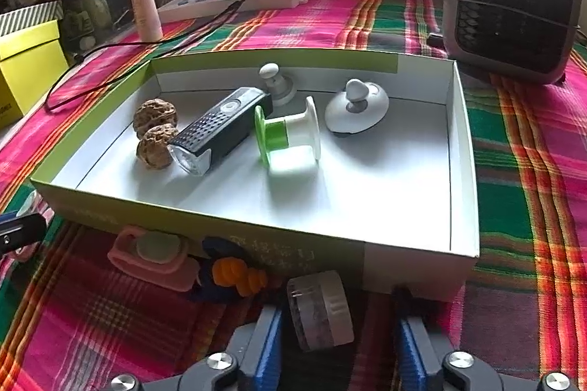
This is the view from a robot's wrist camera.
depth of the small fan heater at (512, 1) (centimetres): 19.1
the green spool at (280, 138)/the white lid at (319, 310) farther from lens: green spool
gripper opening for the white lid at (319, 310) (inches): 0.8
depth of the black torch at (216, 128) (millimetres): 168
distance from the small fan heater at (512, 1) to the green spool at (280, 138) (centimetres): 21.0
